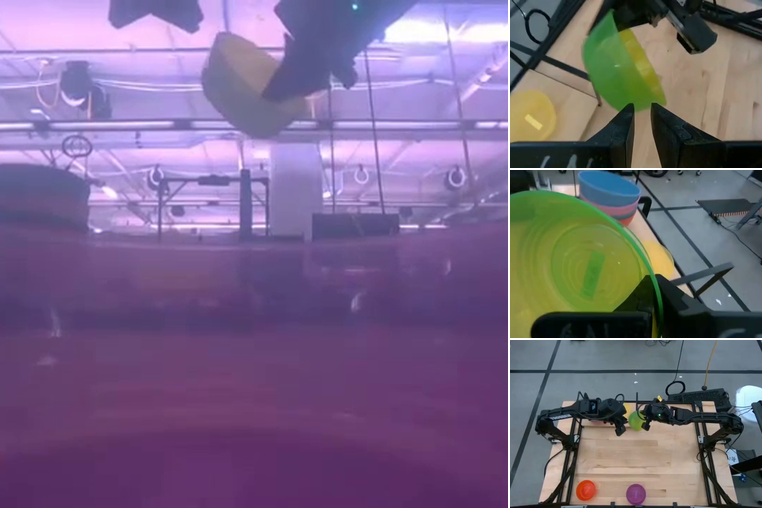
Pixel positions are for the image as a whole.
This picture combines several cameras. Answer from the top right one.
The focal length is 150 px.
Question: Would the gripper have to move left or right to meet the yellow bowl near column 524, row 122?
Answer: Left

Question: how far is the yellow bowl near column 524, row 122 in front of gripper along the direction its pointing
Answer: 7.3 inches

